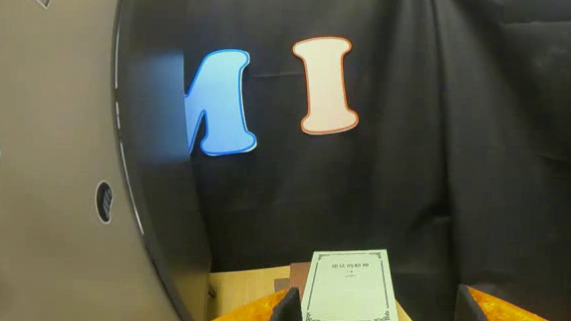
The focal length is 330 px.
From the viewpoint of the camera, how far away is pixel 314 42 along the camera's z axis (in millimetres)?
845

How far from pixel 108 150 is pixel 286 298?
0.32 meters

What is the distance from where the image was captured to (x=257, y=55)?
837 mm

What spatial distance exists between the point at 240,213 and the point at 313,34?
1.990ft

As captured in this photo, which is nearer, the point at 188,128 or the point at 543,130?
the point at 543,130

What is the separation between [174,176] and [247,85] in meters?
0.39

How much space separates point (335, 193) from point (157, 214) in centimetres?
57.1

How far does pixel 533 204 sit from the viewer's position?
0.61 meters

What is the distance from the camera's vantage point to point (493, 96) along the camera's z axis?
0.69 meters

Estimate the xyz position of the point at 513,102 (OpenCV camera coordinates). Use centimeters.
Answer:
(56.9, -17.6, 64.5)

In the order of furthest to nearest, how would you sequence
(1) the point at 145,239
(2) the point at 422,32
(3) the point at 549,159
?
1. (2) the point at 422,32
2. (3) the point at 549,159
3. (1) the point at 145,239

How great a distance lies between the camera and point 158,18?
1.517 feet

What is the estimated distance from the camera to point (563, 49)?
0.50m

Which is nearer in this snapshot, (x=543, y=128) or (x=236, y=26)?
(x=543, y=128)

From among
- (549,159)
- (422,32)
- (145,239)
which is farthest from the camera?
(422,32)

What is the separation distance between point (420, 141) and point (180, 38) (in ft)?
2.29

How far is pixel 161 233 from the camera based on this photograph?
1.479 feet

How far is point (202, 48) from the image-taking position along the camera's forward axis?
0.82 m

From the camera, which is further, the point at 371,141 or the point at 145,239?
the point at 371,141

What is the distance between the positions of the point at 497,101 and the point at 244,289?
33.23 inches

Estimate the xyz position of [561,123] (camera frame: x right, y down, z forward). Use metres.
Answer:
(0.633, -0.105, 0.533)

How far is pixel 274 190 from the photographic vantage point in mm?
898

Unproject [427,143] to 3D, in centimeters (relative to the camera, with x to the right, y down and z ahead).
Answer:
(40.0, -5.8, 84.1)
